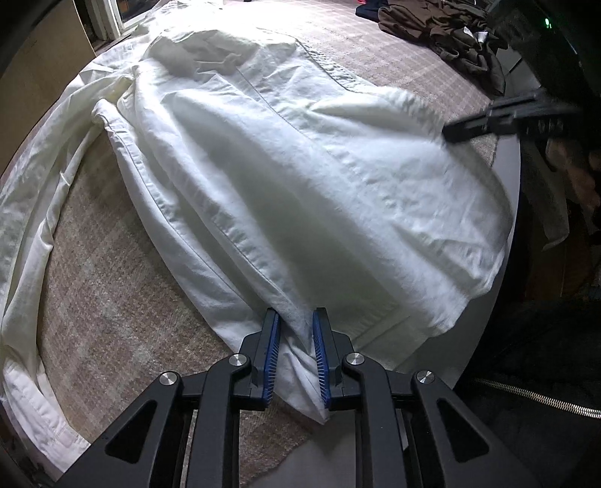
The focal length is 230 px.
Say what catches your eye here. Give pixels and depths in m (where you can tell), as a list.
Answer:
- plaid rug (124, 270)
- white shirt (285, 180): 0.129 m

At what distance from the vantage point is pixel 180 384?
0.212 ft

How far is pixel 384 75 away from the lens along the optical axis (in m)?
0.169

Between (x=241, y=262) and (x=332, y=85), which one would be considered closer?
(x=241, y=262)

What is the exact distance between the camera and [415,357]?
0.447 ft

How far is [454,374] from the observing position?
126mm

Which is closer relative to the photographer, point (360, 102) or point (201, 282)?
point (201, 282)

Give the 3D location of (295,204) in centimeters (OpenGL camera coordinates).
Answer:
(-0.2, 2.9, -13.0)

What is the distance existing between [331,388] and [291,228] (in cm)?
8.8

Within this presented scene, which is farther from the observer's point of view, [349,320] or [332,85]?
[332,85]

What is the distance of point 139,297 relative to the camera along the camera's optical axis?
0.394ft

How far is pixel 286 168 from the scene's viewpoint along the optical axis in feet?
0.421

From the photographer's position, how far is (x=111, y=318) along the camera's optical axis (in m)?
0.113

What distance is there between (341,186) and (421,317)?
92 mm

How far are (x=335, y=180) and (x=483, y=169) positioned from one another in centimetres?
17.5

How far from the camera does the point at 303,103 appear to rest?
6.33 inches

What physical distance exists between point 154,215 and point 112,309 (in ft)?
0.231

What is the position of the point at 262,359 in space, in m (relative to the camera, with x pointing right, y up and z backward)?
(-0.014, -0.039, -0.080)
